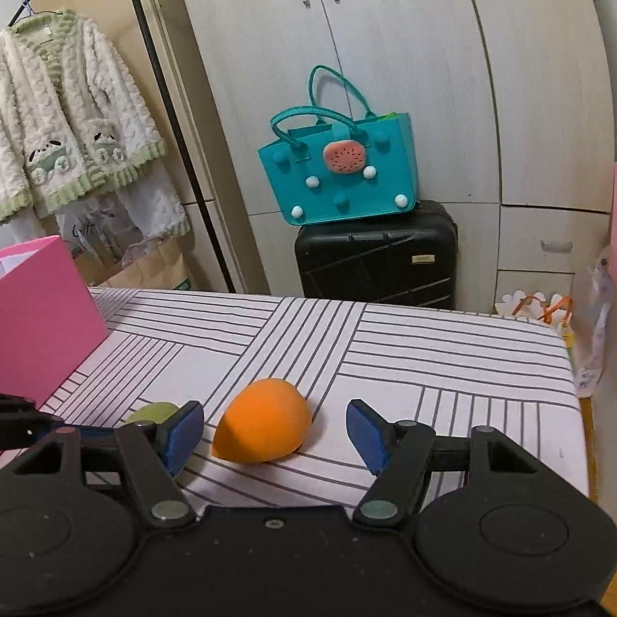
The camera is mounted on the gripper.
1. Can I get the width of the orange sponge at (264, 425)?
About 40 mm
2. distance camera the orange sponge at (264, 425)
About 159 mm
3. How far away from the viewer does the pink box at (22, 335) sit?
About 234 mm
